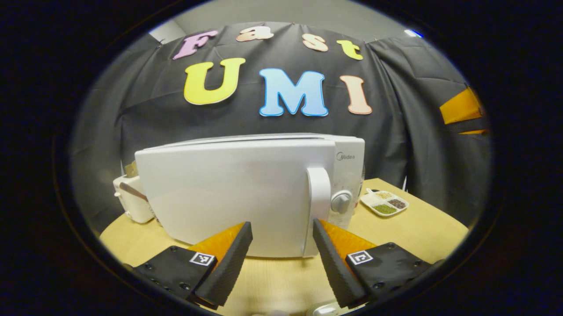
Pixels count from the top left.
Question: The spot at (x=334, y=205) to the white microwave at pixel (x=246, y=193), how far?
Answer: 15.8 cm

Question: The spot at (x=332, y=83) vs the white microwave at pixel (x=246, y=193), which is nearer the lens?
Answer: the white microwave at pixel (x=246, y=193)

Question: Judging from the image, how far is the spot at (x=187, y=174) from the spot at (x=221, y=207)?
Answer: 6.9 cm

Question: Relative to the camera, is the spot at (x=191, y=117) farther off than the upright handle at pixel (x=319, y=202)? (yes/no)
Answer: yes

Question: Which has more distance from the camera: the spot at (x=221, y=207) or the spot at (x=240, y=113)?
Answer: the spot at (x=240, y=113)

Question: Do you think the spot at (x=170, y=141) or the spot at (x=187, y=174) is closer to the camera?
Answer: the spot at (x=187, y=174)

